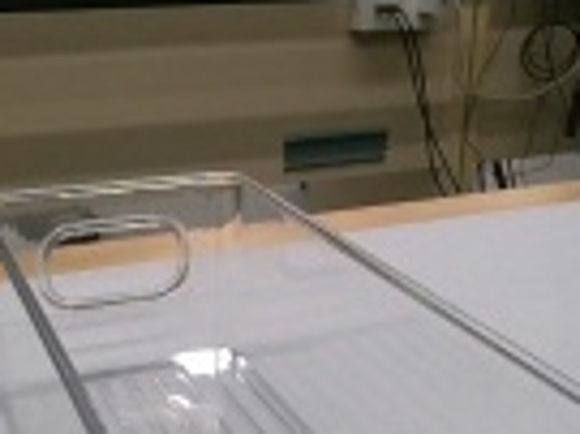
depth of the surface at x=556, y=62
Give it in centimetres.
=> The camera is 181.8 centimetres from the surface at x=556, y=62.
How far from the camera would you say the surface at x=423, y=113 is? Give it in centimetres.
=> I'd estimate 174.2 centimetres.
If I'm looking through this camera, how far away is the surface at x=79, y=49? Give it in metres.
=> Looks like 1.440 metres.
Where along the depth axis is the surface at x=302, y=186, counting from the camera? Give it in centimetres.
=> Approximately 170.1 centimetres.
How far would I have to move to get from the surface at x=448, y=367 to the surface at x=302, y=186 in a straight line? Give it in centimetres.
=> Around 147.2 centimetres.
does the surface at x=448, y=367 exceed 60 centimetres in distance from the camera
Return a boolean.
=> False
